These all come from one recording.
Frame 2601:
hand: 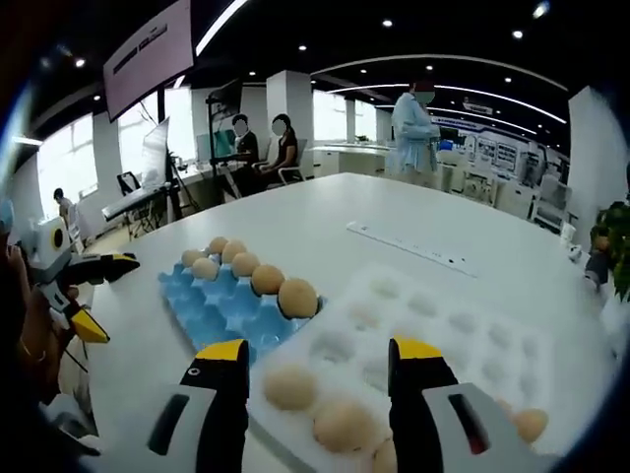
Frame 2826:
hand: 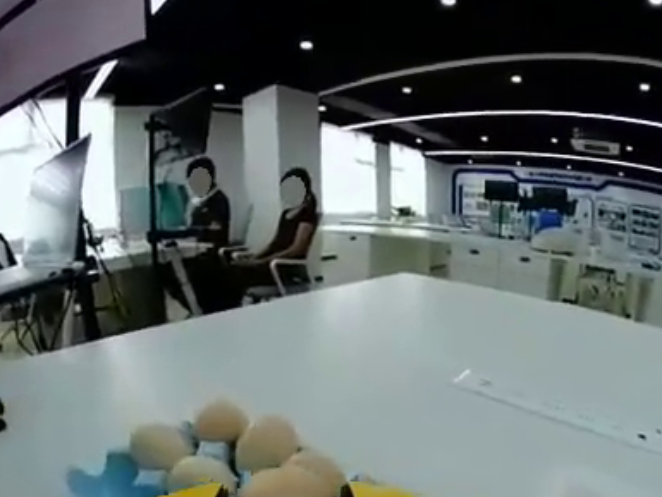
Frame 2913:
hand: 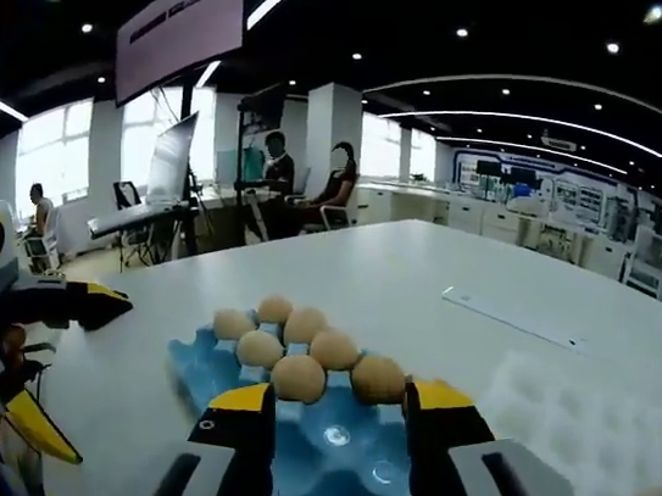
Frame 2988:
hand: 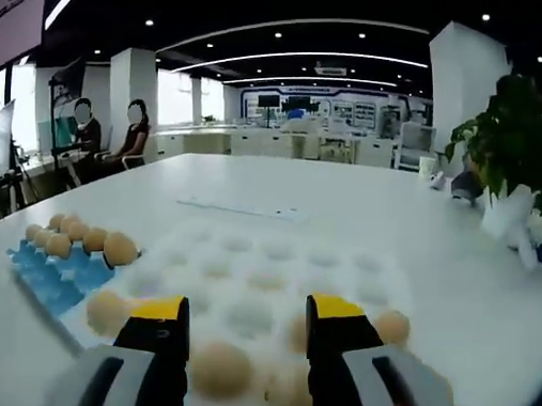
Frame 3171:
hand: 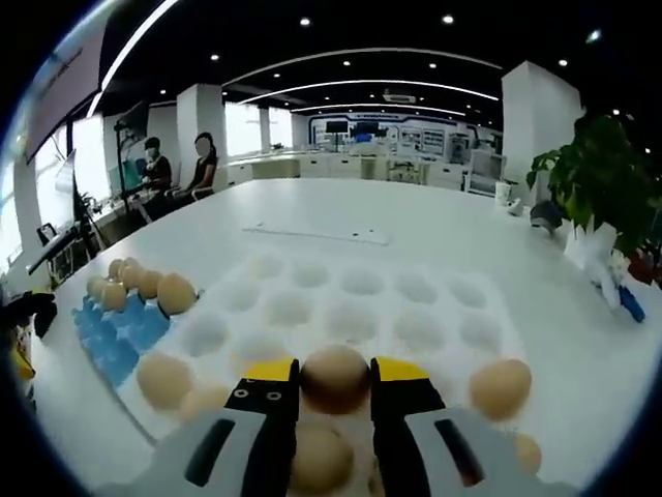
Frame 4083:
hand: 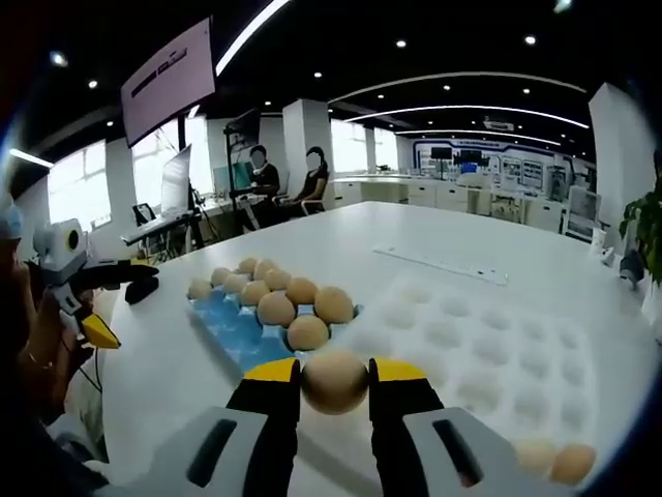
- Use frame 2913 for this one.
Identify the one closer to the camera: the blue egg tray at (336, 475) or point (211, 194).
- The nearer one is the blue egg tray at (336, 475).
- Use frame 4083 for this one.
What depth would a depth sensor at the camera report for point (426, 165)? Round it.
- Roughly 238 in from the viewpoint.
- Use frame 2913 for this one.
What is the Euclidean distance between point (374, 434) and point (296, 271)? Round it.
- My estimate is 15 in.
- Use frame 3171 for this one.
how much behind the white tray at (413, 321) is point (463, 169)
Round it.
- Point (463, 169) is 75 in farther back.
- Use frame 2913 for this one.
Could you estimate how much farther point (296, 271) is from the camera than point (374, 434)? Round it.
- About 14 in further away.
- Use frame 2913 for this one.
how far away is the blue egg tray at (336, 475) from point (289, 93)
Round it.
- Just about 221 in.
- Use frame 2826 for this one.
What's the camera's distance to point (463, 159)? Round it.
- Depth: 261 in.
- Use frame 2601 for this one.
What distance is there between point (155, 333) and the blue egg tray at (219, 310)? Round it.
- About 5 in.
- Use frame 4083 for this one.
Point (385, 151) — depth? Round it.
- Around 239 in.
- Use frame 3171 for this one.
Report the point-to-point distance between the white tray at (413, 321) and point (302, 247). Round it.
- About 9 in, straight-line.
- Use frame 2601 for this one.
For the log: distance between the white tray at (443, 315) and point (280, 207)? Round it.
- I'd say 21 in.
